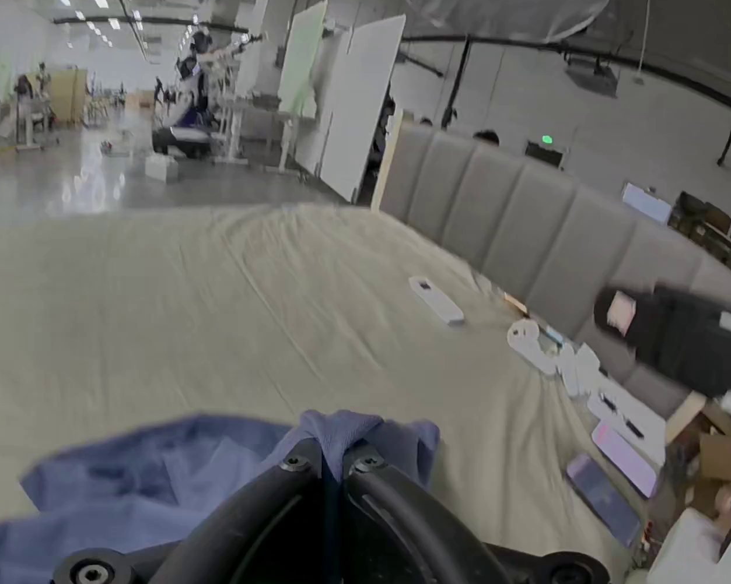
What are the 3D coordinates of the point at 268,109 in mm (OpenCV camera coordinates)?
(-1024, -2021, 3205)

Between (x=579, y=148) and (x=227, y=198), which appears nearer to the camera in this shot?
(x=227, y=198)

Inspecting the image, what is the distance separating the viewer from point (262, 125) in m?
4.620

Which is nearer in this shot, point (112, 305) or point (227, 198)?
point (112, 305)

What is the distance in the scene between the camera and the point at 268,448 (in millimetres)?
298

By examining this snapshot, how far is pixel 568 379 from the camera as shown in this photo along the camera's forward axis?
54.7 cm

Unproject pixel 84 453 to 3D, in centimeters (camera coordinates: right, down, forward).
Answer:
(-25.8, 15.3, 21.0)

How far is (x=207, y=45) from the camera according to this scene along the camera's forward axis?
279.0 centimetres

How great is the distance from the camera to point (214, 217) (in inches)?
30.37

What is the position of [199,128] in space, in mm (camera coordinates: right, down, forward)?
(-1901, -1948, 3274)

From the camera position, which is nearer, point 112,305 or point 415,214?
point 112,305

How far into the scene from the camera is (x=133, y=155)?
310.7cm

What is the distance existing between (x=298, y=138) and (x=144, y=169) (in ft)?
6.345

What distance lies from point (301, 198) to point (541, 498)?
290.2 cm

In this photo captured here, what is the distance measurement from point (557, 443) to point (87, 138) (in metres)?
6.092

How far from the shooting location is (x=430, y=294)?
69.3 centimetres

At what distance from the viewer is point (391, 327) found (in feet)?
1.840

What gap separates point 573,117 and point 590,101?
19.95 inches

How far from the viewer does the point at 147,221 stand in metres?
0.662

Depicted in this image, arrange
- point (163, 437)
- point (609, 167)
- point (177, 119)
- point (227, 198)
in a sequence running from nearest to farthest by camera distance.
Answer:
point (163, 437)
point (227, 198)
point (177, 119)
point (609, 167)

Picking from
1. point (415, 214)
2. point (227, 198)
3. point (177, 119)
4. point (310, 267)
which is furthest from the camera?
point (177, 119)

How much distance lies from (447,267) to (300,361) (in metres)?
0.562

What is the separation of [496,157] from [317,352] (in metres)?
0.695
